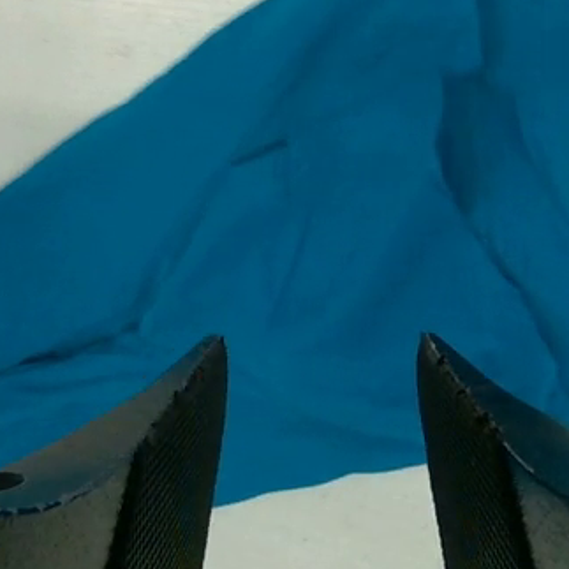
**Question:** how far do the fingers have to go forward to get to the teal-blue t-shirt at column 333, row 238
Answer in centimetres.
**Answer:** The teal-blue t-shirt at column 333, row 238 is 13.2 centimeters ahead.

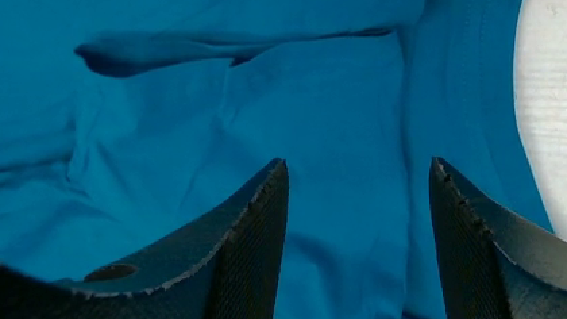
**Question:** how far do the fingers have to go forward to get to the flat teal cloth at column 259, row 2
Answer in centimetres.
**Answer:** The flat teal cloth at column 259, row 2 is 10.1 centimeters ahead.

